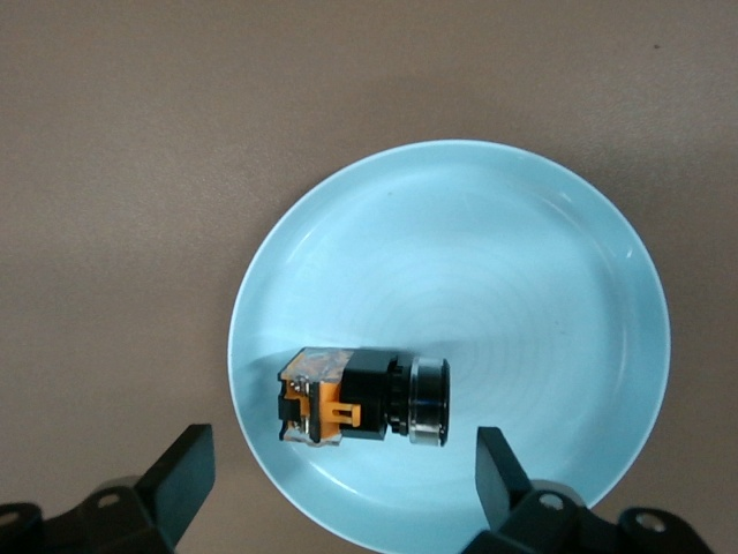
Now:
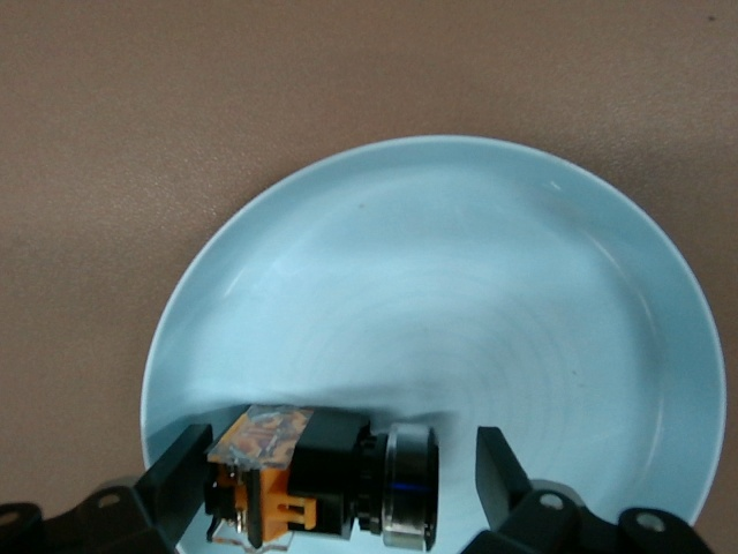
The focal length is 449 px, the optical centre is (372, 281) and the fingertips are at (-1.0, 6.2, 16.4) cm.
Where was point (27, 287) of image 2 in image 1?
[139, 258]
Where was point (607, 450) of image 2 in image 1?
[584, 384]
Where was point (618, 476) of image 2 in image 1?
[592, 404]
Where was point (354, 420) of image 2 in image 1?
[385, 355]
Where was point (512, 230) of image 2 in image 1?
[507, 213]
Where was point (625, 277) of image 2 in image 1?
[598, 252]
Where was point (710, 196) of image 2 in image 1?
[662, 183]
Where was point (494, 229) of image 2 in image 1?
[493, 212]
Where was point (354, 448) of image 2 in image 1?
[387, 371]
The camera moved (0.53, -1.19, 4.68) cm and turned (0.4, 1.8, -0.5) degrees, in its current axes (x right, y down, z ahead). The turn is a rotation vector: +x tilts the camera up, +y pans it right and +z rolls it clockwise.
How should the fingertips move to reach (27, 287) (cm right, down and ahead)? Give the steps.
Match in image 1: (139, 258)
Lens distortion: small
Without the rotation = (139, 258) rotated by (-0.4, -1.8, 0.5) degrees = (121, 259)
Disparity in x = 121 − 27 = 94 px
Pixels from centre = 121 − 372 = -251 px
Depth = (focal length × move right − pixels from centre × move ahead) / disparity = (449 × 0.53 − (-251) × 4.68) / 94 = (237.97 − (-1174.68)) / 94 = 1412.65 / 94 = 15.0 cm
Right of the camera ≈ -11.7 cm
Down from the camera ≈ 0.2 cm
From the fingertips = (right, down, depth) − fingertips = (-11.7, 0.2, 15.0) − (-1.0, 6.2, 16.4) = (-10.7, -6.0, -1.4) cm
Between the fingers? no
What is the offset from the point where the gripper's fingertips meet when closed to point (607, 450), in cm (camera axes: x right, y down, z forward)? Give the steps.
Match in image 1: (584, 384)
Lens distortion: small
Without the rotation = (584, 384) rotated by (-0.4, -1.8, 0.5) degrees = (566, 388)
Disparity in y = 388 − 450 = -62 px
Pixels from centre = 388 − 281 = 107 px
Depth = (focal length × move down − pixels from centre × move ahead) / disparity = (449 × (-1.19) − 107 × 4.68) / (-62) = (-534.31 − 500.76) / (-62) = -1035.07 / (-62) = 16.7 cm
Right of the camera = (x − centre x) × depth / focal length = (607 − 372) × 16.7 / 449 = 8.7 cm
Down from the camera = (y − centre y) × depth / focal length = (450 − 281) × 16.7 / 449 = 6.3 cm
From the fingertips = (right, down, depth) − fingertips = (8.7, 6.3, 16.7) − (-1.0, 6.2, 16.4) = (9.7, 0.1, 0.3) cm
Between the fingers? no
